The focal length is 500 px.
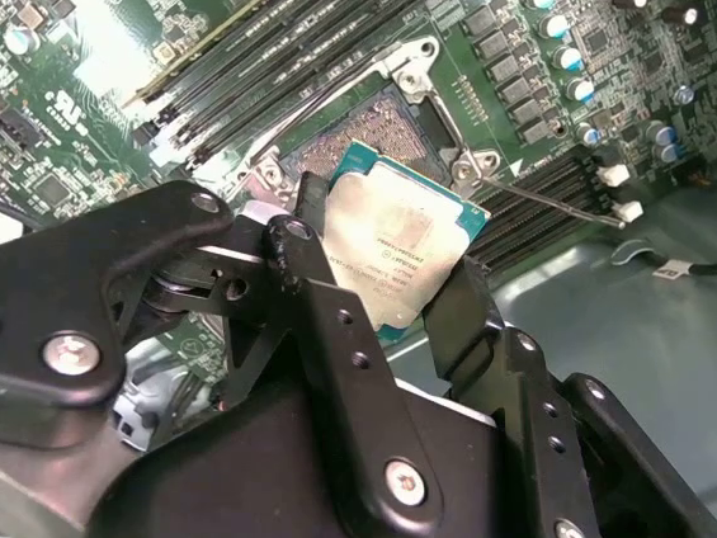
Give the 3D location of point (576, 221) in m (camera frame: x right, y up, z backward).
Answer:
(0.105, 0.023, -0.243)

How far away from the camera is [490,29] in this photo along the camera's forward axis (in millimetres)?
199

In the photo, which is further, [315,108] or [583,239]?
[583,239]

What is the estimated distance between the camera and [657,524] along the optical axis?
8.9 cm

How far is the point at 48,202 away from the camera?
0.746 feet

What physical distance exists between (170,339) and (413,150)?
6.37 inches

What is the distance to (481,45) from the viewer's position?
0.643 ft

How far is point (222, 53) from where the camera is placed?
19.7 centimetres

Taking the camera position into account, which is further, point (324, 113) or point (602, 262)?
point (602, 262)

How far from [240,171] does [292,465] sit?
17.9 cm

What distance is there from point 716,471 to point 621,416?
0.227ft

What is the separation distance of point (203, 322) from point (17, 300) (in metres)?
0.208

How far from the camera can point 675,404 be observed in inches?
6.70

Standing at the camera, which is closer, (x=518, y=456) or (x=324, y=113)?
(x=518, y=456)

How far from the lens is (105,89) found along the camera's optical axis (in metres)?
0.204

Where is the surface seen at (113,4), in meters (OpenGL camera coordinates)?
(-0.094, 0.101, -0.188)

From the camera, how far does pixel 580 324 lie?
22.1 cm
